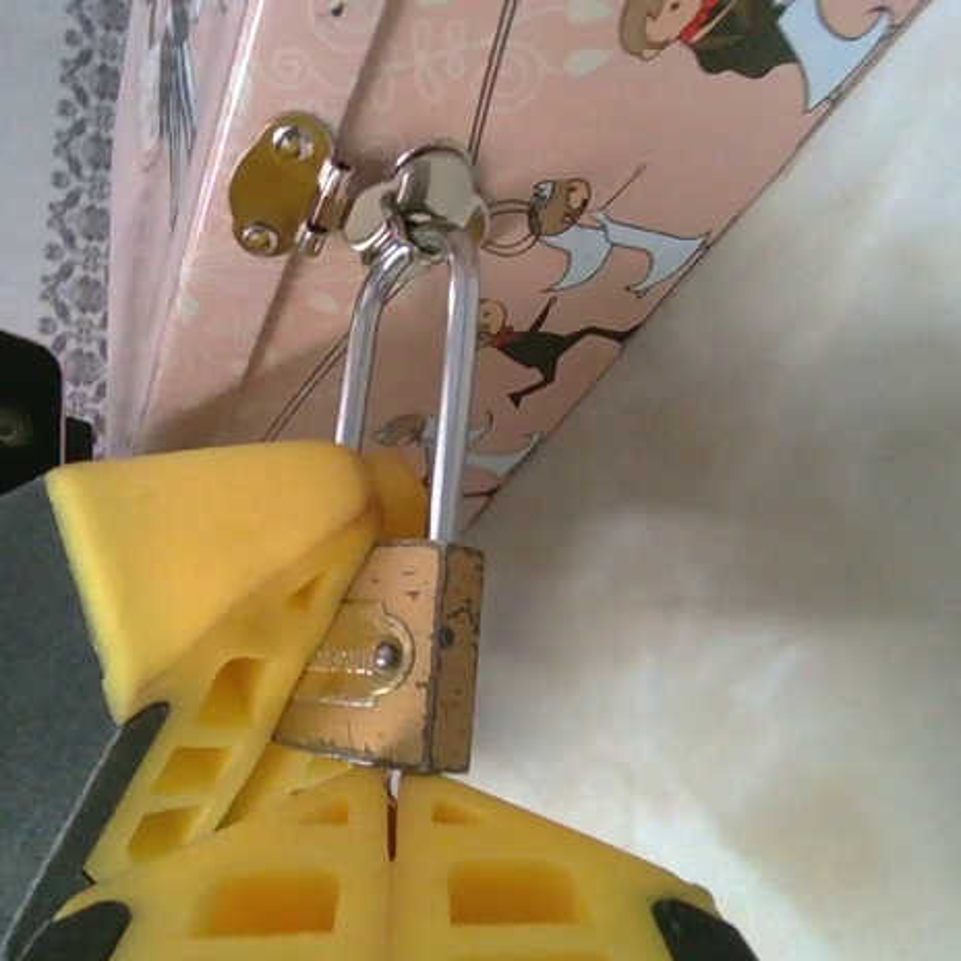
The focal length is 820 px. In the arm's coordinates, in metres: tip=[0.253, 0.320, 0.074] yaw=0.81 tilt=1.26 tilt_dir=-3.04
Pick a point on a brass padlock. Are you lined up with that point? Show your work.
Brass padlock: at (392, 653)
Spot straight below the gripper: (790, 784)
Error right in the picture ≈ 0.004 m
Error up in the picture ≈ 0.018 m
Picture right, in the arm's axes = (cos(yaw), sin(yaw)) = (cos(0.81), sin(0.81)) = (0.689, 0.724)
Picture up, in the arm's axes = (-sin(yaw), cos(yaw)) = (-0.724, 0.689)
Move = error right × picture right + error up × picture up = 0.004 × (0.689, 0.724) + 0.018 × (-0.724, 0.689) = (-0.010, 0.015) m
Target = tip + move = (0.253, 0.320) + (-0.010, 0.015) = (0.243, 0.335) m
Distance to move = √((-0.010)² + 0.015²) = 0.018 m
Lined up (within 0.02 m)? 0.018 < 0.02, so yes
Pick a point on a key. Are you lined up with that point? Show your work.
Key: at (392, 783)
Spot straight below the gripper: (790, 784)
Error right in the picture ≈ 0.009 m, after correcting for the viewing angle (in raw pixels, the point is left of the landing spot)
Error up in the picture ≈ 0.004 m
Picture right, in the arm's axes = (cos(yaw), sin(yaw)) = (cos(0.81), sin(0.81)) = (0.689, 0.724)
Picture up, in the arm's axes = (-sin(yaw), cos(yaw)) = (-0.724, 0.689)
Move = error right × picture right + error up × picture up = 0.009 × (0.689, 0.724) + 0.004 × (-0.724, 0.689) = (0.003, 0.009) m
Target = tip + move = (0.253, 0.320) + (0.003, 0.009) = (0.256, 0.329) m
Distance to move = √(0.003² + 0.009²) = 0.009 m
Lined up (within 0.02 m)? 0.009 < 0.02, so yes
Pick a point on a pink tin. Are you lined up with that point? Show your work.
Pink tin: at (340, 125)
Spot straight below the gripper: (790, 784)
Error right in the picture ≈ 0.003 m
Error up in the picture ≈ 0.086 m
Picture right, in the arm's axes = (cos(yaw), sin(yaw)) = (cos(0.81), sin(0.81)) = (0.689, 0.724)
Picture up, in the arm's axes = (-sin(yaw), cos(yaw)) = (-0.724, 0.689)
Move = error right × picture right + error up × picture up = 0.003 × (0.689, 0.724) + 0.086 × (-0.724, 0.689) = (-0.060, 0.061) m
Target = tip + move = (0.253, 0.320) + (-0.060, 0.061) = (0.193, 0.381) m
Distance to move = √((-0.060)² + 0.061²) = 0.086 m
Lined up (within 0.02 m)? 0.086 ≥ 0.02, so no
